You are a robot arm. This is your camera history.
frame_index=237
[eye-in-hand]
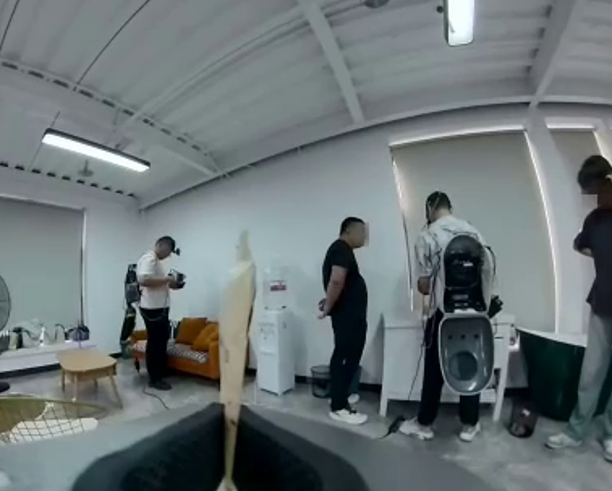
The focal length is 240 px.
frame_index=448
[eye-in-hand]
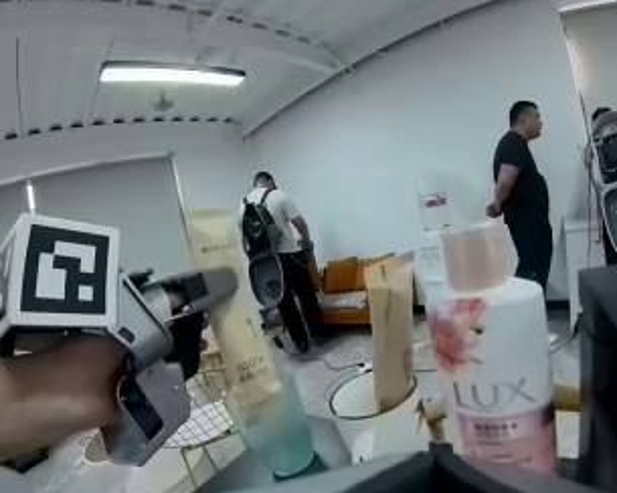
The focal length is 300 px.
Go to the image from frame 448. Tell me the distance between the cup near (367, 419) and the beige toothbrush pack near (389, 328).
0.08 m
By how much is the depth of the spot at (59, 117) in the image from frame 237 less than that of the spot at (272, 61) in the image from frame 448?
1.76 m
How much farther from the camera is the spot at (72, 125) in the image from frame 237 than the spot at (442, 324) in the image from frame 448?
1.60 m
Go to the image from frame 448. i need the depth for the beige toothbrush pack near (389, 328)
0.19 m
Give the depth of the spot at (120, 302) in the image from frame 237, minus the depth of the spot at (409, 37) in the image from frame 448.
0.55 m
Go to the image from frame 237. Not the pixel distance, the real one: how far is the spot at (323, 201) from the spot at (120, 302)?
3.61 m
